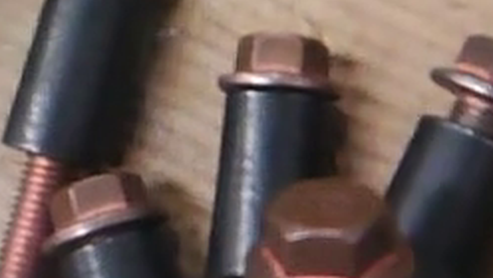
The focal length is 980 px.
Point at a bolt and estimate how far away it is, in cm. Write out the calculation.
Position in the image: (330, 257)
Edges: (263, 228), (410, 277)
Size in the image = √((410 - 263)² + (277 - 228)²) = 155 px
True size ≈ 1.7 cm
Distance = focal length · true size / size in the image = 980 · 1.7 / 155 = 10.7 cm
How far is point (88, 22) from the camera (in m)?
0.169
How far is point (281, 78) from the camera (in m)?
0.157
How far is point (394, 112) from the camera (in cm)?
16.7
